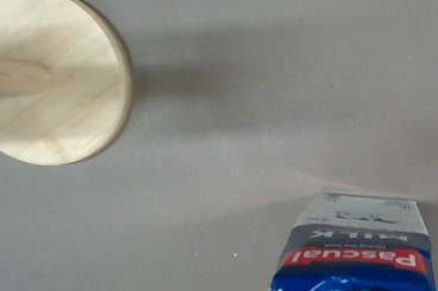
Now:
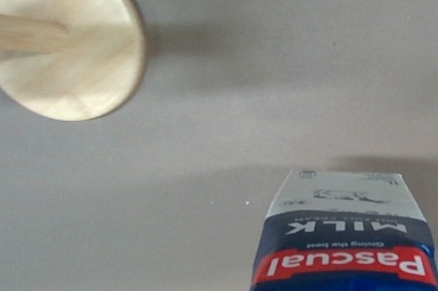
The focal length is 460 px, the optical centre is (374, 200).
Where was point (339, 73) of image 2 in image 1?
[336, 117]
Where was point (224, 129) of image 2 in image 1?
[212, 175]
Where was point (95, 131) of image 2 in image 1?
[74, 177]
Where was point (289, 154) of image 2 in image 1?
[282, 202]
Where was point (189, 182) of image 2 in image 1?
[173, 232]
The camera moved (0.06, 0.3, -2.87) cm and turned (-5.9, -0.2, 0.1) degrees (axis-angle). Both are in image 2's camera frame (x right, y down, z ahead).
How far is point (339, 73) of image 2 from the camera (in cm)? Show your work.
In image 1: (336, 117)
Lens distortion: small
Without the rotation = (336, 117) rotated by (5.9, 0.2, -0.1) degrees = (337, 67)
Shift in y = 67 - 73 = -6 px, too small to triangulate
Depth ~ 36.1 cm
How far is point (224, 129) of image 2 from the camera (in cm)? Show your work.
In image 1: (212, 175)
Lens distortion: small
Without the rotation = (212, 175) rotated by (5.9, 0.2, -0.1) degrees = (212, 127)
Shift in x = 212 - 224 = -12 px
Pixels from centre = 212 - 374 = -162 px
Depth = (focal length * move right - pixels from centre * move ahead) / shift = (460 * 0.06 - (-162) * (-2.87)) / (-12) = (27.6 - 464.94) / (-12) = -437.34 / (-12) = 36.4 cm
